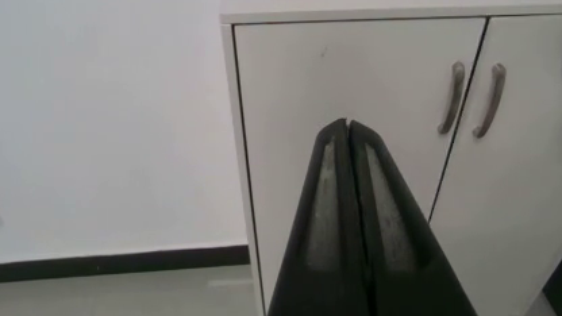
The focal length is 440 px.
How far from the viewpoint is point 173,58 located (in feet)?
2.561

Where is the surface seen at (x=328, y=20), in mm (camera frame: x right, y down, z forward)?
(47, -132, 425)

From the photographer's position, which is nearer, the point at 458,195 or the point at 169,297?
the point at 458,195

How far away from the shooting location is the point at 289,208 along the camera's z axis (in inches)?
23.62

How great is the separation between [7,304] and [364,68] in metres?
1.091

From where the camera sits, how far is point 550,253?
2.423 ft

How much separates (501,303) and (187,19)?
790mm

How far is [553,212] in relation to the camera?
2.179 ft

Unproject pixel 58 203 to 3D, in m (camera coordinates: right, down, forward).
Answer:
(-0.482, 0.098, 1.005)

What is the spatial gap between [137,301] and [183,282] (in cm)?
11.4

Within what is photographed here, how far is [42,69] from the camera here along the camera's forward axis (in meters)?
0.789

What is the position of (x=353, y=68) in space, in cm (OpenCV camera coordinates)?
(7.7, -9.5, 46.4)

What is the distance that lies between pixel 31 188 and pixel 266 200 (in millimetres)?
633

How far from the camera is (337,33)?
43.4 cm

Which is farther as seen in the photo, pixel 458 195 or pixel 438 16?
pixel 458 195

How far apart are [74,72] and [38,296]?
0.640 meters

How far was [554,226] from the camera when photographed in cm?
68.6

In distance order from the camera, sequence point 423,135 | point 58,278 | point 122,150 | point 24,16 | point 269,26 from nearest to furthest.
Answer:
point 269,26 < point 423,135 < point 24,16 < point 122,150 < point 58,278

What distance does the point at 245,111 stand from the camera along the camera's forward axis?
48.3 centimetres

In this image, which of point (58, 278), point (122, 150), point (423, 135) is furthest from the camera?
point (58, 278)

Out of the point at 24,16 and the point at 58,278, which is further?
the point at 58,278

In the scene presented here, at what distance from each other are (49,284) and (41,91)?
1.871ft

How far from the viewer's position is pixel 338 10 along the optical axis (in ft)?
1.380
